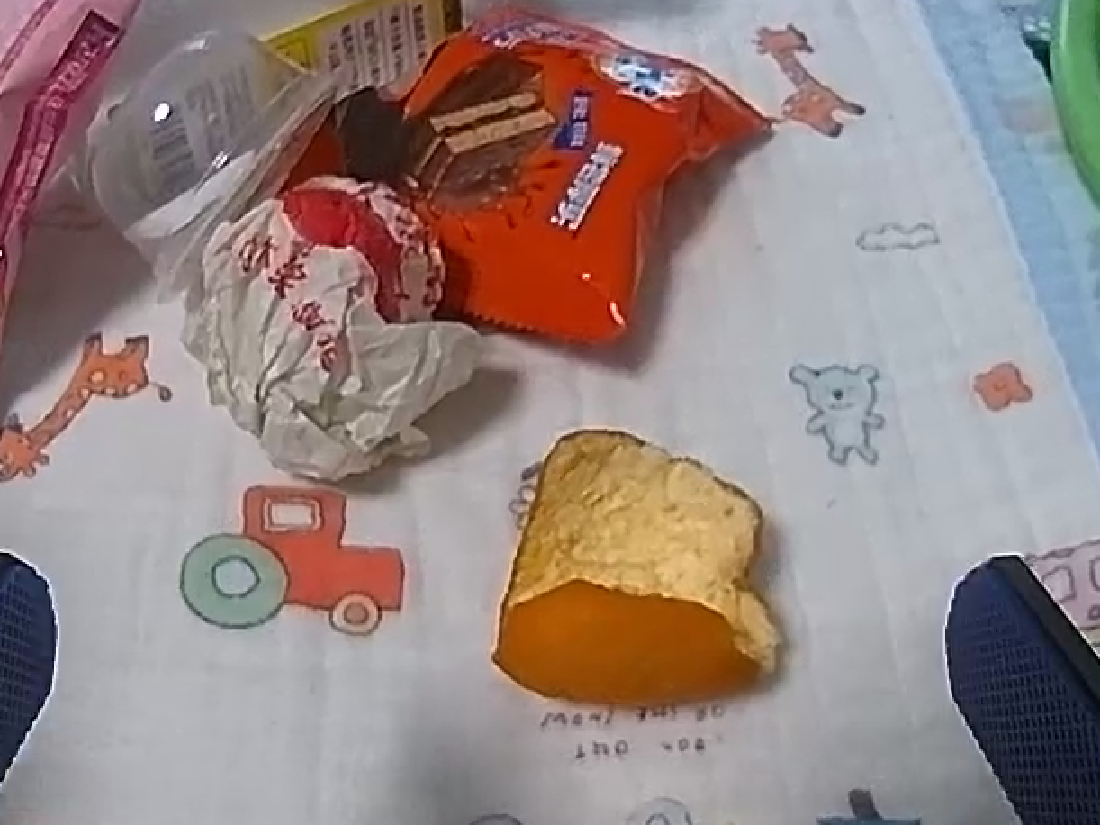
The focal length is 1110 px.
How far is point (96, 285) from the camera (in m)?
0.272
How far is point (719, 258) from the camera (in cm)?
26.3
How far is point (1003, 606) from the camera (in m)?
0.096
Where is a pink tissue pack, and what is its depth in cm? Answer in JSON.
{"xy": [6, 36], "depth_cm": 22.6}
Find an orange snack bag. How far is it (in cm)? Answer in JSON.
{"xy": [537, 143], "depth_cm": 25.8}
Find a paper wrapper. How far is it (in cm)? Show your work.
Pixel: (315, 337)
Edges: (264, 203), (393, 453)
Span in the image = sqrt((393 - 264)^2 + (453 - 203)^2) = 281 px
Physical span ≈ 5.5 cm
Distance = focal length * physical span / span in the image = 1110 * 5.5 / 281 = 21.7 cm
